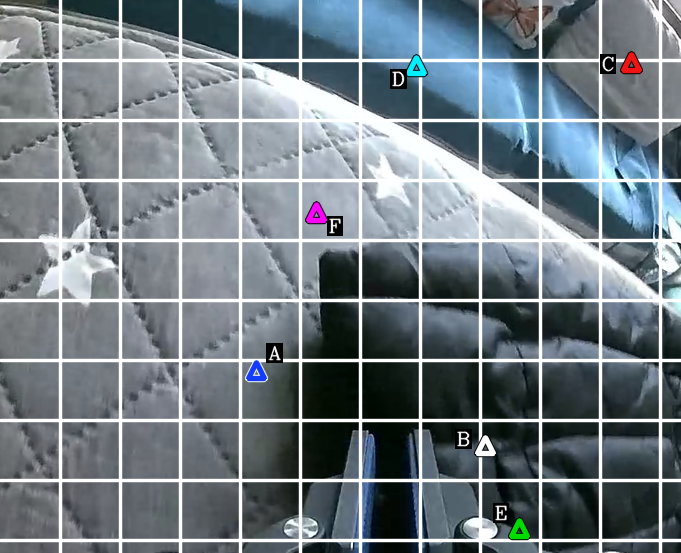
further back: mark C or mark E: Mark C.
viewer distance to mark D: 34.2 in.
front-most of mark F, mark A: Mark A.
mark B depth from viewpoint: 5.5 in.
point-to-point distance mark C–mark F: 59.0 in.
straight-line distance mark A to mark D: 35.1 in.
